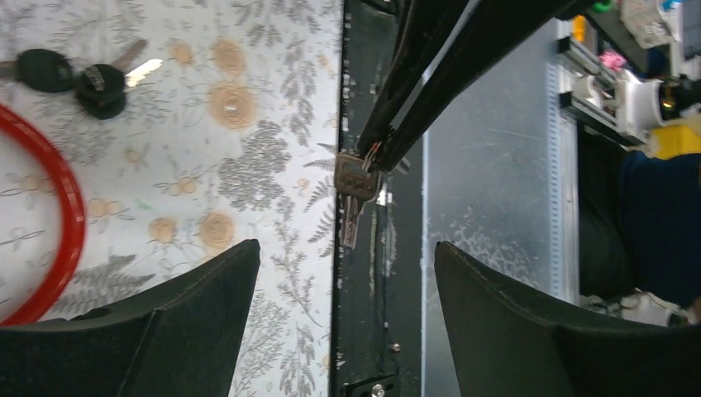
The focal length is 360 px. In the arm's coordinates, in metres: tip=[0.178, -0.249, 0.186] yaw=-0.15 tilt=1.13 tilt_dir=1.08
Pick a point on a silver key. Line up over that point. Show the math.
Silver key: pixel (356, 182)
Going straight down, the gripper lands at: (223, 250)
Error right in the image ≈ -0.011 m (measured parallel to the ground, though from here the point appears right of the landing spot)
Error up in the image ≈ 0.023 m
Image right, in the arm's axes = (cos(yaw), sin(yaw)) = (cos(-0.15), sin(-0.15)) = (0.989, -0.149)
Image up, in the arm's axes = (-sin(yaw), cos(yaw)) = (0.149, 0.989)
Move = error right × image right + error up × image up = -0.011 × (0.989, -0.149) + 0.023 × (0.149, 0.989) = (-0.007, 0.024) m
Target = tip + move = (0.178, -0.249) + (-0.007, 0.024) = (0.171, -0.225) m
Distance to move = √((-0.007)² + 0.024²) = 0.025 m
Lined up already (within 0.02 m)? 0.025 ≥ 0.02, so no
